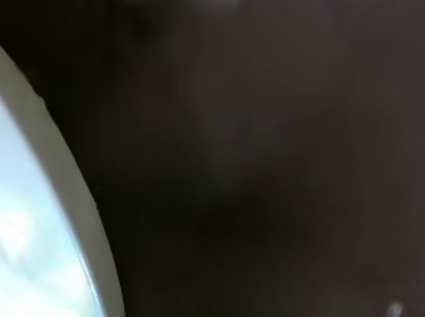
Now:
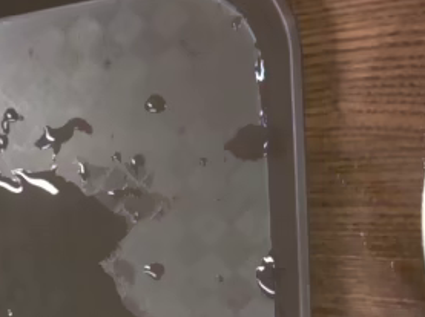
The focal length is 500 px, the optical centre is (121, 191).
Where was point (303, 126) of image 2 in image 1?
out of view
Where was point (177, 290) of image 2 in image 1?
out of view
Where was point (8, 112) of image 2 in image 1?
out of view
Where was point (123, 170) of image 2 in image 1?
out of view
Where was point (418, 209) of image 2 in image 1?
out of view
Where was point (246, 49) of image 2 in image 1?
out of view
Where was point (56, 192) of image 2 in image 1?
out of view
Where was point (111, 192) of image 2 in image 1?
out of view
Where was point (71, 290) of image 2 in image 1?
out of view
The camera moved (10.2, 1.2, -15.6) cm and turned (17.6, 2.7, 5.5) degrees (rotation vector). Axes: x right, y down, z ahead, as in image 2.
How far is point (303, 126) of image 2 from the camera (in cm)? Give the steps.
Match in image 1: out of view, so can't triangulate
Depth ≈ 17.5 cm
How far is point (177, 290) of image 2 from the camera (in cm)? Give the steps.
Match in image 1: out of view, so can't triangulate
Depth ≈ 20.2 cm
